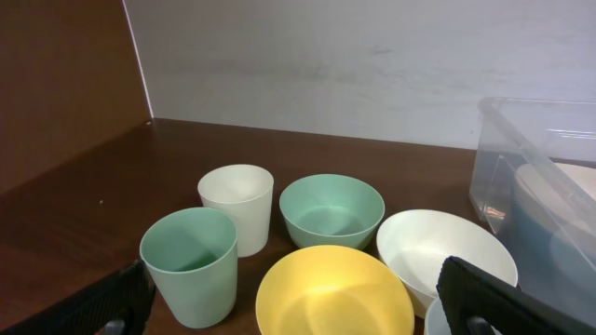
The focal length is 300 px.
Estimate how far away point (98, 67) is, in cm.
58.6
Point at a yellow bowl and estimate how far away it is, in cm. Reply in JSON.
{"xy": [331, 293], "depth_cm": 28.7}
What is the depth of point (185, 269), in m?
0.289
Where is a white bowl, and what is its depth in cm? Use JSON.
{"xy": [423, 235], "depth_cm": 34.1}
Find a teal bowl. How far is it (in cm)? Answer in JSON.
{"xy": [331, 205], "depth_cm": 41.0}
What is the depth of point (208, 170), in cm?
51.2
